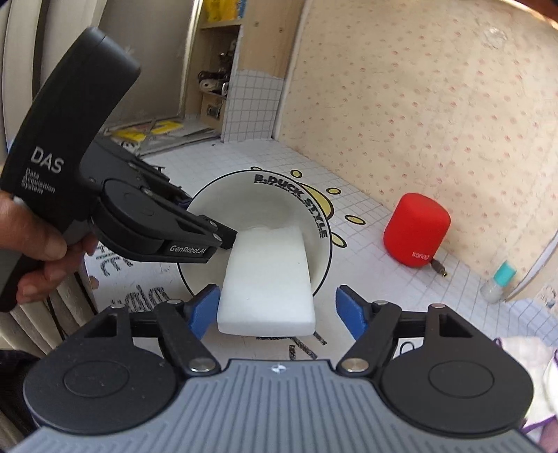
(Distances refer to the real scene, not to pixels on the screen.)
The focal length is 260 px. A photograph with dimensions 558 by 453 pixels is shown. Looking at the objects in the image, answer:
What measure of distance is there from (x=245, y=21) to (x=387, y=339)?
524 mm

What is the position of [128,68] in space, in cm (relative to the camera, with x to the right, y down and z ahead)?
(-5.4, -5.7, 6.8)

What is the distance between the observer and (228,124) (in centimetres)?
49.5

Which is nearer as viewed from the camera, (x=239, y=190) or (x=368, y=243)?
(x=239, y=190)

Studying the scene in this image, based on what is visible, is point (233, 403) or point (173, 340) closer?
point (233, 403)

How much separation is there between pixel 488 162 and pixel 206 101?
2.015 feet

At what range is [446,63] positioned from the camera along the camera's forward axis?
271 mm

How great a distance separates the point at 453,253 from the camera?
1.195 ft

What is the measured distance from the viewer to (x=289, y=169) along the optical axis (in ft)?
1.552

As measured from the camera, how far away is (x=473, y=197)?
0.314 meters

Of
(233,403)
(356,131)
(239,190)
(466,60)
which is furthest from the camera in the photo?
(356,131)

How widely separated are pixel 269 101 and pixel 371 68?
0.240 meters

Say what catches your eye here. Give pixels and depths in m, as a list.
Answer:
- white sponge block (268, 278): 0.149 m
- bowl (250, 195): 0.207 m

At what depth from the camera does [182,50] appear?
507 mm

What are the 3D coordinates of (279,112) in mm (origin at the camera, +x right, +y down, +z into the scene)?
(0, -264, 560)

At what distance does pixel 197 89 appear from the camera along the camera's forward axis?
0.589 m

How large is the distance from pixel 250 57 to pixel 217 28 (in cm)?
15.6

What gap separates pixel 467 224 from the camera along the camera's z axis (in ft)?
1.098
